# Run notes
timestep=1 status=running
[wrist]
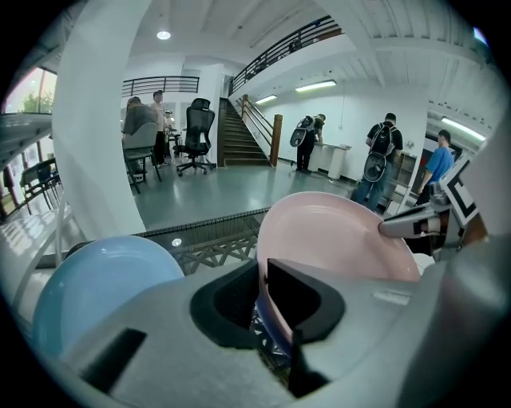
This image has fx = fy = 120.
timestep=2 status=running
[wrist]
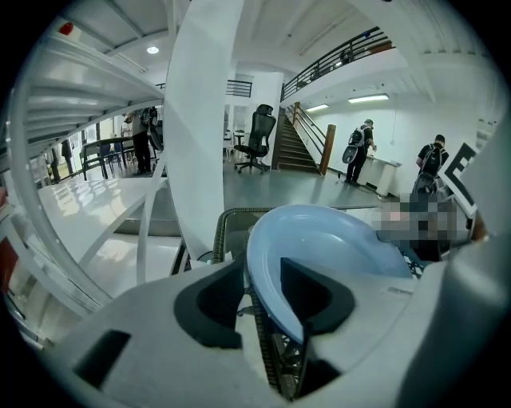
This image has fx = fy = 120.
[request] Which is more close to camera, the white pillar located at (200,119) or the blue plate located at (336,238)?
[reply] Out of the white pillar located at (200,119) and the blue plate located at (336,238), closest to the camera is the blue plate.
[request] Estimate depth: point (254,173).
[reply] The depth at point (254,173) is 2.08 m.
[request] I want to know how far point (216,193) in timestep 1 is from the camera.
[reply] Looking through the camera, point (216,193) in timestep 1 is about 1.27 m away.
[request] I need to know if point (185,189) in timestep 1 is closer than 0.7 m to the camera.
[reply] No.
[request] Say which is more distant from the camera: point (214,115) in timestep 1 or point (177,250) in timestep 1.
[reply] As for point (214,115) in timestep 1 and point (177,250) in timestep 1, the farther away is point (214,115) in timestep 1.
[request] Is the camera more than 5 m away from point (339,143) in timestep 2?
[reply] No.
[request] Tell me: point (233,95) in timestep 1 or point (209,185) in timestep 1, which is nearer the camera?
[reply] Of point (233,95) in timestep 1 and point (209,185) in timestep 1, the one in front from the camera's view is point (209,185) in timestep 1.
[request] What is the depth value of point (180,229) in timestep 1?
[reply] The depth of point (180,229) in timestep 1 is 0.20 m.
